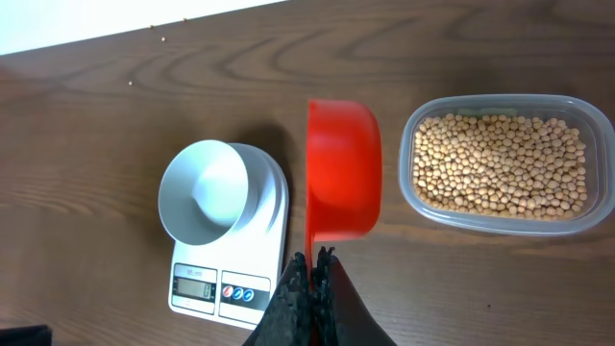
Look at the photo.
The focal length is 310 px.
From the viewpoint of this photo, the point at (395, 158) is 36.5cm away.
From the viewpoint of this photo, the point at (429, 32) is 38.9cm away.
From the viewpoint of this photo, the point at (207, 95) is 48.7cm away.
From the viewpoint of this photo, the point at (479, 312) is 30.2cm away.
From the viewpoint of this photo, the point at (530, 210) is 26.2cm away.
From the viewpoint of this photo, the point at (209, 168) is 39.1cm away.
